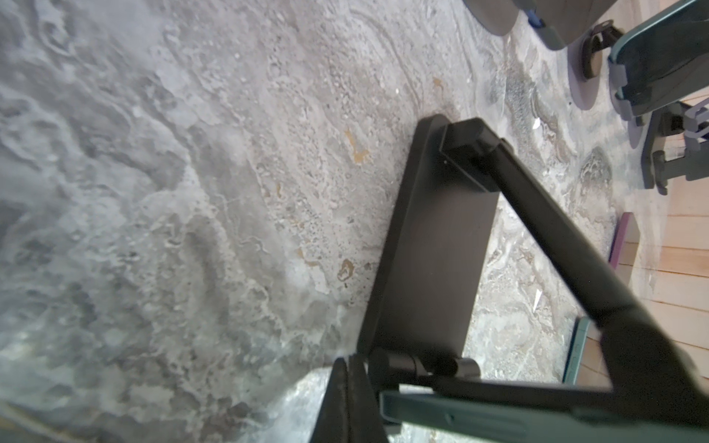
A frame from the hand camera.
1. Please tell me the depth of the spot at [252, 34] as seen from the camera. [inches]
3.1
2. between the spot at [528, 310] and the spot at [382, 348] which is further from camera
spot at [528, 310]
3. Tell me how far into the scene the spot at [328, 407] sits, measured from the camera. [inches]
2.7
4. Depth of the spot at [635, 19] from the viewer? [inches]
11.7
